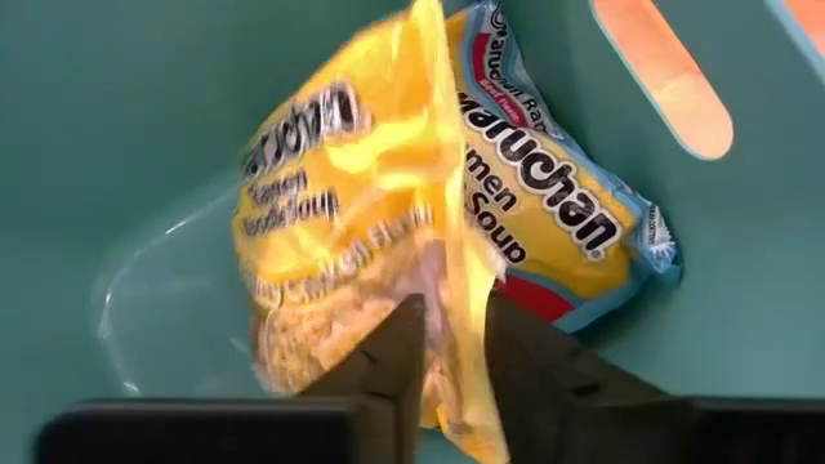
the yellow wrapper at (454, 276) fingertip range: 1 centimetre.
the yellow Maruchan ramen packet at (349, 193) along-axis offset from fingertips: 3 centimetres.
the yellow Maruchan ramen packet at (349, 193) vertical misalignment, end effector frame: 2 centimetres up.
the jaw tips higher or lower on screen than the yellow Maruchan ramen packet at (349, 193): Lower.
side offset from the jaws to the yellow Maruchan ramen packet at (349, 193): 3 centimetres to the left.
